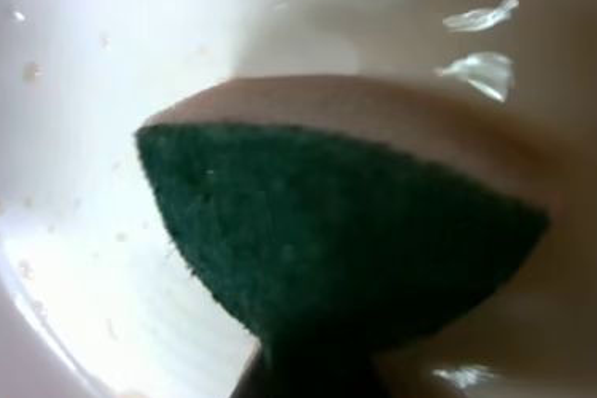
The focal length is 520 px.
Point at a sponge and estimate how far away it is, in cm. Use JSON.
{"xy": [352, 201], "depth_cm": 7.0}
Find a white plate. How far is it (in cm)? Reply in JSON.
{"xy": [48, 7], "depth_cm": 10.5}
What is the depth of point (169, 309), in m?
0.118
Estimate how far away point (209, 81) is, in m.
0.095
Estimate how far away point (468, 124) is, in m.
0.075
